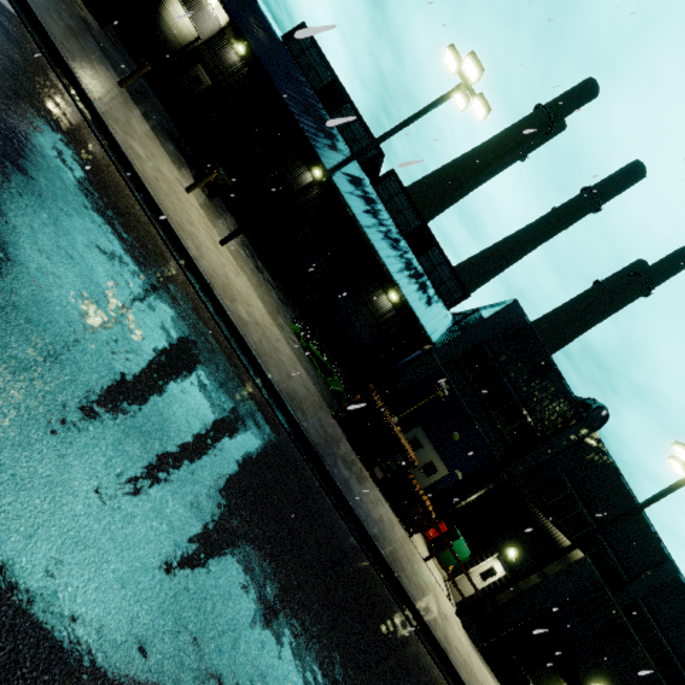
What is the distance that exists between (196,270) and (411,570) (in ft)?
34.0

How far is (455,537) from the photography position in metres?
19.1

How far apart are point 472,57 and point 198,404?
13.3m

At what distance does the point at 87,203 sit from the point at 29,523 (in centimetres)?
630

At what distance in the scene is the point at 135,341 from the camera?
6643 millimetres

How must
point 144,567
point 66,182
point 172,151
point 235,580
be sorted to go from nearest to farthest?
point 144,567 → point 235,580 → point 66,182 → point 172,151

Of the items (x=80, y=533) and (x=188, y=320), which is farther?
(x=188, y=320)

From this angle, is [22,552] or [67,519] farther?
[67,519]

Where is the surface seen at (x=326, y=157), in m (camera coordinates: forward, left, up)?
(25.82, 0.85, 10.19)

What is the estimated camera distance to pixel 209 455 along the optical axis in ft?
21.6

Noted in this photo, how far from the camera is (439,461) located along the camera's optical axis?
2354 cm

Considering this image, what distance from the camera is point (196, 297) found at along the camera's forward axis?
10674 mm

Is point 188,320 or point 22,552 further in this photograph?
point 188,320

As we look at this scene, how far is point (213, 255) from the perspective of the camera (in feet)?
45.4

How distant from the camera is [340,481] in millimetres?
11658

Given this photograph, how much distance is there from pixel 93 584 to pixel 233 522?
262cm

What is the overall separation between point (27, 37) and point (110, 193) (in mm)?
4512

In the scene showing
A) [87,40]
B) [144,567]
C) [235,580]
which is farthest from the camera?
[87,40]

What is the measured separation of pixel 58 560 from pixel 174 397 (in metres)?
3.39

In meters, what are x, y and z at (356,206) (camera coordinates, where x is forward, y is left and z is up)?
(25.64, -0.80, 7.46)

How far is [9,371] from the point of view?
414 centimetres

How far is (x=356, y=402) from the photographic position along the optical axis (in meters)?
16.1

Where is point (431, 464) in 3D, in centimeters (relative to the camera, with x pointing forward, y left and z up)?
(2358, -473, -647)
